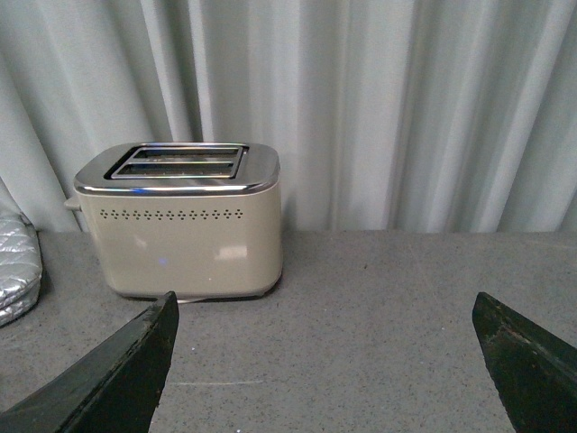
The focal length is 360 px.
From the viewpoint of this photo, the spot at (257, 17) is 533 millimeters away.
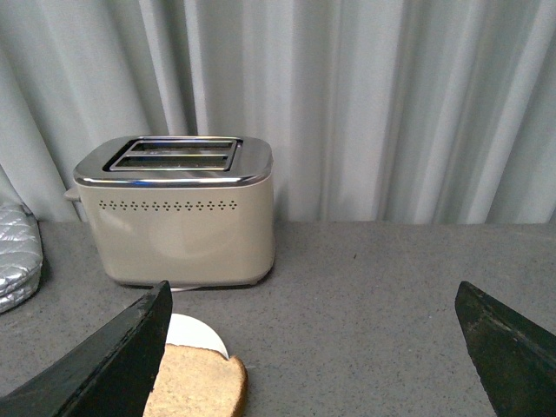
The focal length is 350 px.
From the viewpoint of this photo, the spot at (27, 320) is 457 millimeters away.
